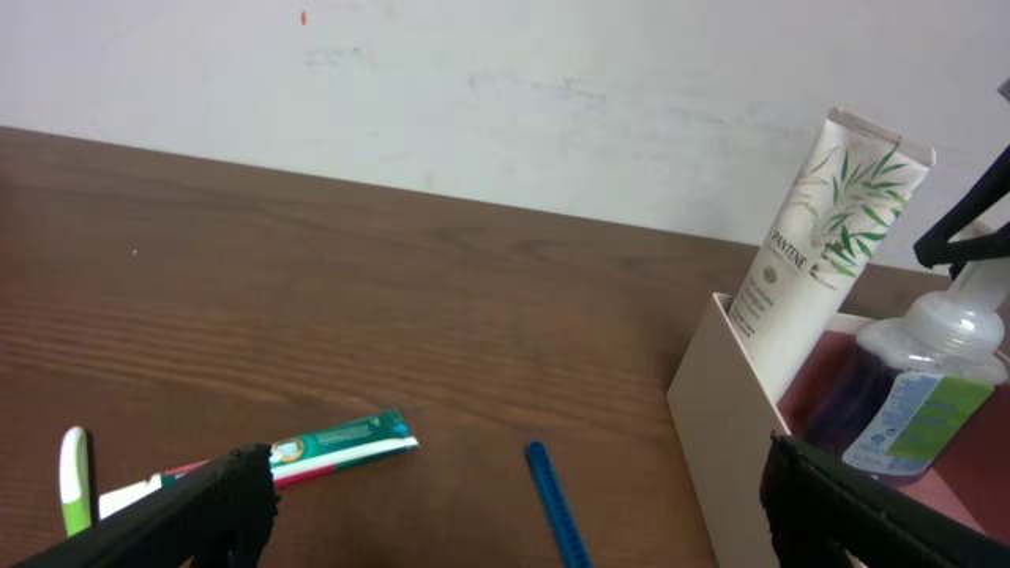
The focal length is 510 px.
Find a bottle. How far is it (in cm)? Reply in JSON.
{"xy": [923, 371], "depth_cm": 27.3}
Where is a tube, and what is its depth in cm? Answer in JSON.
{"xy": [864, 171], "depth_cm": 23.5}
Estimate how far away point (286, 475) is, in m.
0.254
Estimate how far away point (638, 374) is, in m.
0.389
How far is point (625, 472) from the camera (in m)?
0.308
